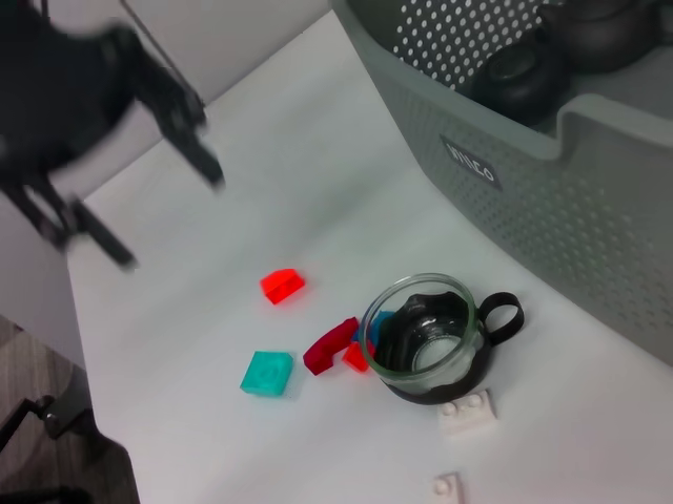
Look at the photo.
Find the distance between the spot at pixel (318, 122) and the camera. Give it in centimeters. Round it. 68 centimeters
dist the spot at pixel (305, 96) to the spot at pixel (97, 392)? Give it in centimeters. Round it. 39 centimeters
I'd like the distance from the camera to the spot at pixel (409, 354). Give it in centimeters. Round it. 43 centimeters
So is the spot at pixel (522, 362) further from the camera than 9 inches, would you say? yes
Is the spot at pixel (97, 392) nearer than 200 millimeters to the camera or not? no
